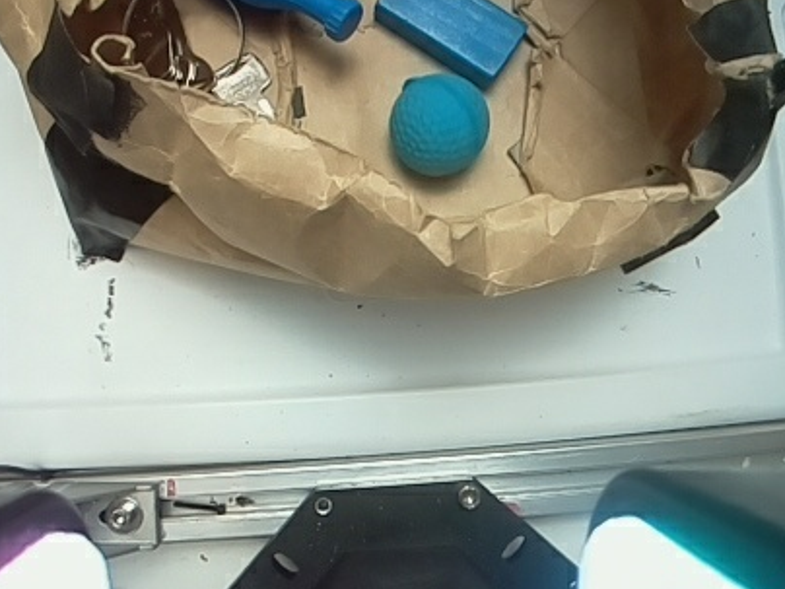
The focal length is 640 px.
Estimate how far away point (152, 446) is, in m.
0.275
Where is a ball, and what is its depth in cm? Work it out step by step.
Pixel: (438, 123)
Opposite edges: (439, 72), (439, 177)
Apparent span = 177 - 72 = 105 px
True span ≈ 4.1 cm
Depth = focal length × true span / apparent span = 640 × 4.1 / 105 = 25.0 cm
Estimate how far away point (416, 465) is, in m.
0.273
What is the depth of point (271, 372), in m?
0.277
